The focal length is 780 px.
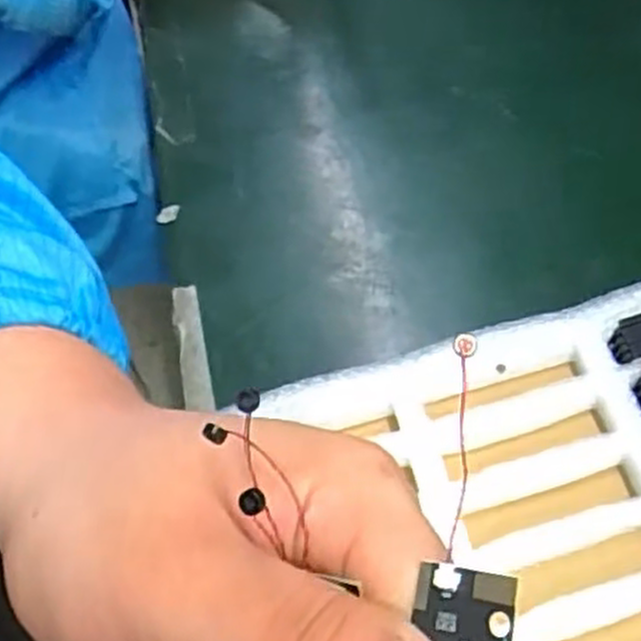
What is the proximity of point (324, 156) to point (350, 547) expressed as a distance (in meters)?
0.342

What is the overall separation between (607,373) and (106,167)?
59.1 cm

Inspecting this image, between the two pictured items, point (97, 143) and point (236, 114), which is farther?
point (97, 143)

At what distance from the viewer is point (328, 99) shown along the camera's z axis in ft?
1.657

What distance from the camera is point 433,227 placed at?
1.413 feet

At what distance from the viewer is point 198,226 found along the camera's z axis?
46.0 cm

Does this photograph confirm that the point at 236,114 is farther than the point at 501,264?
Yes

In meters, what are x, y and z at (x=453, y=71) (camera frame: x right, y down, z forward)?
(0.088, -0.166, 0.501)

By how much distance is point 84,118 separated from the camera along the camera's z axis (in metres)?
0.759

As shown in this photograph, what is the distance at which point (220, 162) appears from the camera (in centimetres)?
47.6

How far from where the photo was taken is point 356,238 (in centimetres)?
42.8

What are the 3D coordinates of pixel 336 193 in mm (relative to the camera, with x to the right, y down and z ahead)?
(10, -74, 450)

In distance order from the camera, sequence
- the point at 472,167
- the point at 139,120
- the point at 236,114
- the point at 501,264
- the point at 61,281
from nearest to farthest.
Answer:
1. the point at 61,281
2. the point at 501,264
3. the point at 472,167
4. the point at 236,114
5. the point at 139,120

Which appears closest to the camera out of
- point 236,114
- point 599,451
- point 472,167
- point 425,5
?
point 599,451

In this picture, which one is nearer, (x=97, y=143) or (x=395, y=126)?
(x=395, y=126)

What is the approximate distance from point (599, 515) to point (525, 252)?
173 millimetres

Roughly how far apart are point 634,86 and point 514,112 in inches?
3.17

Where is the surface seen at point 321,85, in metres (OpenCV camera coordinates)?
(0.001, -0.158, 0.513)

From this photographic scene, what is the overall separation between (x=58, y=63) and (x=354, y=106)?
39.0 centimetres

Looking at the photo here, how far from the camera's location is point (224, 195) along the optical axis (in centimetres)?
46.3

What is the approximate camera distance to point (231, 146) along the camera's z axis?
1.585ft

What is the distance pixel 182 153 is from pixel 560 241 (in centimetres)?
23.4

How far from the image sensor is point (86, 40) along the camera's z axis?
73.9 cm
